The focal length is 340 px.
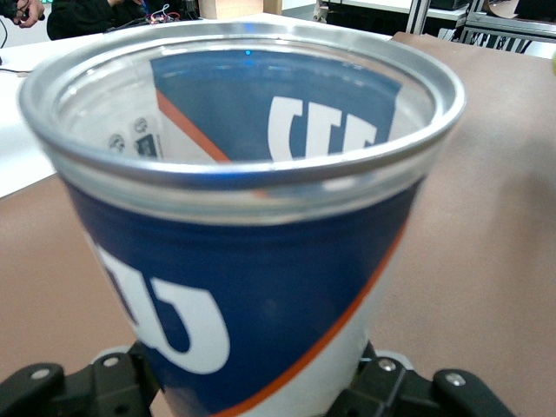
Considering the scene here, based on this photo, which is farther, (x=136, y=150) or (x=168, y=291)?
(x=136, y=150)

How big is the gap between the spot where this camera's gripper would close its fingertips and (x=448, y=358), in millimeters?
154

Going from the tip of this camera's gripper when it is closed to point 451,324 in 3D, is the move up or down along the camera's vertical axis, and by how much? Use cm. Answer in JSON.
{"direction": "down", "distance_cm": 2.4}

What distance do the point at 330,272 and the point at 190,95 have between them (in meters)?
0.090

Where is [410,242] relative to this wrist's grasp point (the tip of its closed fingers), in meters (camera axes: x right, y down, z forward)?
(0.136, -0.033, 0.162)

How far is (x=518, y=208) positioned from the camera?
374 millimetres

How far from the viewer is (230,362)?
0.249 ft

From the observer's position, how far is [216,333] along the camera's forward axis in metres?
0.071

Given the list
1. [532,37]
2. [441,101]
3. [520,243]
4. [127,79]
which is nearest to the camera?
[441,101]

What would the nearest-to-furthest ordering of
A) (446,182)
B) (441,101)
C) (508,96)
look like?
(441,101), (446,182), (508,96)

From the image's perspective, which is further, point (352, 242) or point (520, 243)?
point (520, 243)

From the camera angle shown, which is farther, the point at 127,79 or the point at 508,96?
the point at 508,96

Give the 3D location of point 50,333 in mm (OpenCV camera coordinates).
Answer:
(-166, 87, 241)

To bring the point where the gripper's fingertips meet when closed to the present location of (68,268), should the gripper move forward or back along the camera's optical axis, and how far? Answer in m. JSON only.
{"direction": "forward", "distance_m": 0.123}

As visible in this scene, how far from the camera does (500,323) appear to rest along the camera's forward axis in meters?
0.259

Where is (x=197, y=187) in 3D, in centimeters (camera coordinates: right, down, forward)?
(-1.3, -0.4, 5.4)

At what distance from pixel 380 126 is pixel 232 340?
0.081 meters

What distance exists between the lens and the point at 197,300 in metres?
0.067

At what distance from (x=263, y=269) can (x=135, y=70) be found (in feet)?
0.280

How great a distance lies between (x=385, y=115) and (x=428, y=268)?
0.760ft

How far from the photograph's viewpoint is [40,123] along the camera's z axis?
64 millimetres

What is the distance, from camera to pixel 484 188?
0.402 metres

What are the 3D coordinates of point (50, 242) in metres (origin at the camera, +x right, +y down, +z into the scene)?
(-0.213, 0.028, 0.310)

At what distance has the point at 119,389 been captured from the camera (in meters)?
0.092

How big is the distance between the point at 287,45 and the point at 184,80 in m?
0.040

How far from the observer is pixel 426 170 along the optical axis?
0.236 feet

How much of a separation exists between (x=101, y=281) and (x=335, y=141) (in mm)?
243
